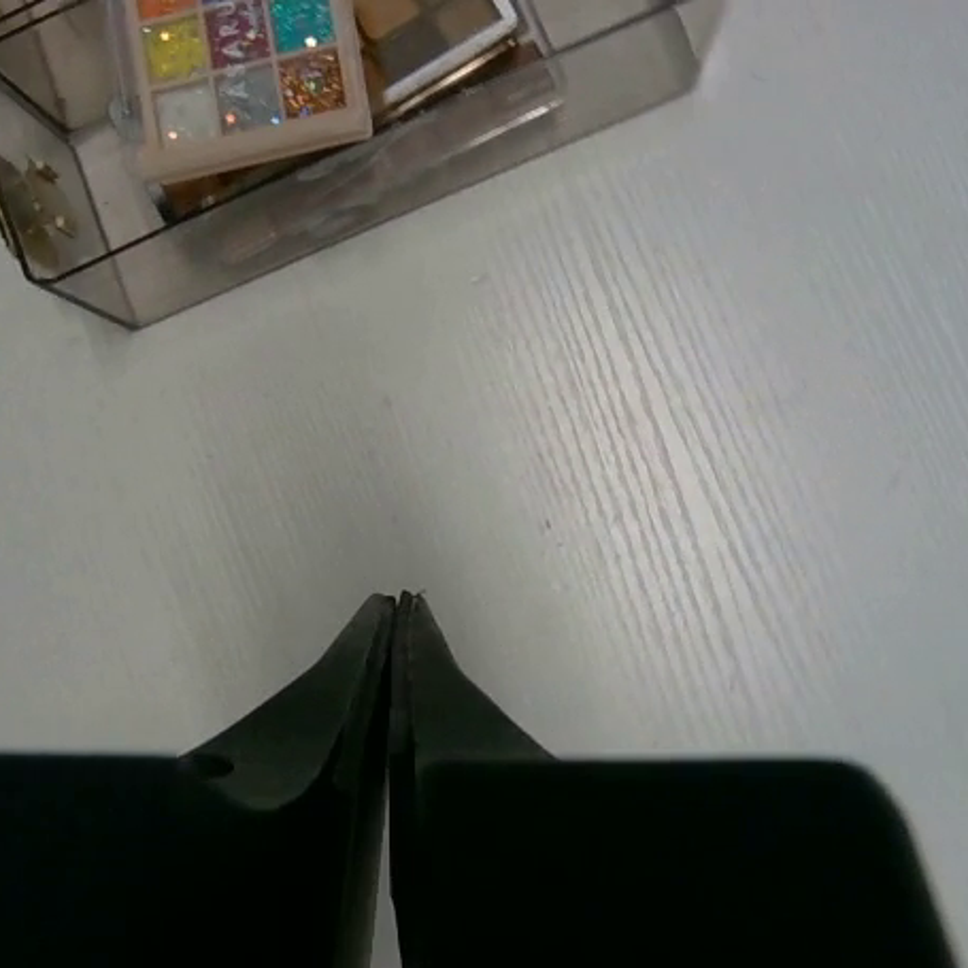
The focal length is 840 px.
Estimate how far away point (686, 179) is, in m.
0.287
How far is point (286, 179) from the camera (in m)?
0.246
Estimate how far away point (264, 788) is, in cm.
6.9
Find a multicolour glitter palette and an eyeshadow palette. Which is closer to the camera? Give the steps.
Multicolour glitter palette: pixel (249, 84), depth ≈ 23.7 cm
Eyeshadow palette: pixel (424, 43), depth ≈ 26.4 cm
Depths: 23.7 < 26.4
Closer to the camera: multicolour glitter palette
